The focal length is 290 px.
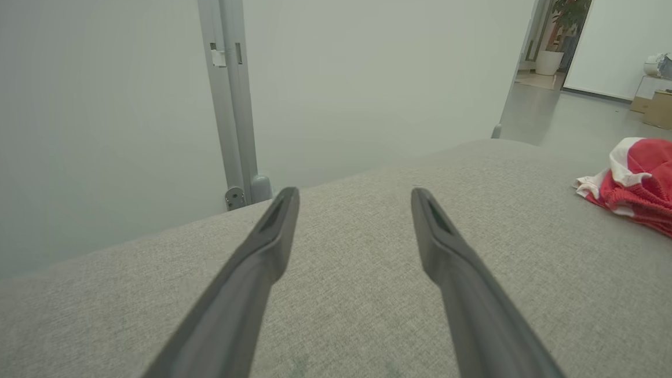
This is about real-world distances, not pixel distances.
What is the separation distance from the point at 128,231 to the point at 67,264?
0.316 metres

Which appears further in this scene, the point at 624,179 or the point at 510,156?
the point at 510,156

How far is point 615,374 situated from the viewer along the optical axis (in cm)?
14.7

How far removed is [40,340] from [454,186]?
370 millimetres

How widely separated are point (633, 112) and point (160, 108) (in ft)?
15.158

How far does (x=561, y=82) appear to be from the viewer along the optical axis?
3.643 metres

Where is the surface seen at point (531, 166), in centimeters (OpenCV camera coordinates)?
(29.3, -3.4, 41.0)

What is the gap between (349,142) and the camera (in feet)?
2.327

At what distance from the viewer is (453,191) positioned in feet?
1.068

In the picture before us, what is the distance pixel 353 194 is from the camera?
0.321m

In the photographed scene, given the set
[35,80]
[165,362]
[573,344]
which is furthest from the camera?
[35,80]

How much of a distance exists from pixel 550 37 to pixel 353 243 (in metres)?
4.897

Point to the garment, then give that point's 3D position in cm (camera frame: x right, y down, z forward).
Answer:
(658, 184), at (35.3, -0.4, 28.3)

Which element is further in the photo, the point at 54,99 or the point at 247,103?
the point at 247,103

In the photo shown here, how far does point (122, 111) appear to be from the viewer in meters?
0.417

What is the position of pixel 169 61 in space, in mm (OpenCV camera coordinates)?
(-250, -193, 422)

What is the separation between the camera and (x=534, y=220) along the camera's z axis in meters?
0.275

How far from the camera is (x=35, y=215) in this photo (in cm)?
40.7
